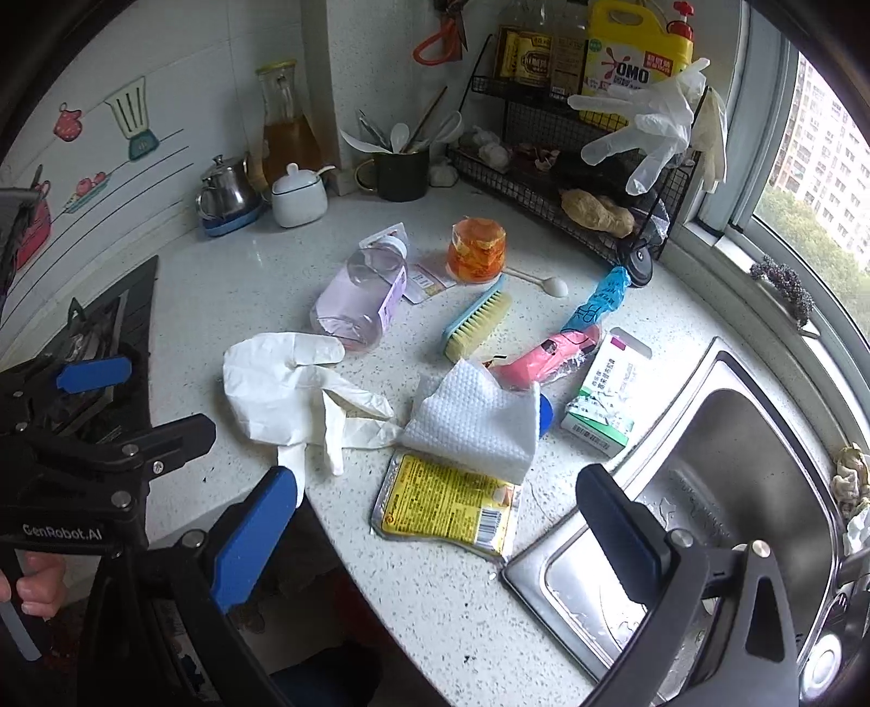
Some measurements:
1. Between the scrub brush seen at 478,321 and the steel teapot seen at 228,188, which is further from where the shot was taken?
That would be the steel teapot.
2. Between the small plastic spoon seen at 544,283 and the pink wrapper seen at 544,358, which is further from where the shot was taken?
That would be the small plastic spoon.
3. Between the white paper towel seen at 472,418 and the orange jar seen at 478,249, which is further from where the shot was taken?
That would be the orange jar.
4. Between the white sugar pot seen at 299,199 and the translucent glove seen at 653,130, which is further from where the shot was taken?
That would be the white sugar pot.
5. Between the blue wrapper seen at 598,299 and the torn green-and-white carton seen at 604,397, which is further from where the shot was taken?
That would be the blue wrapper.
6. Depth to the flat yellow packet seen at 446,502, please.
22.5cm or so.
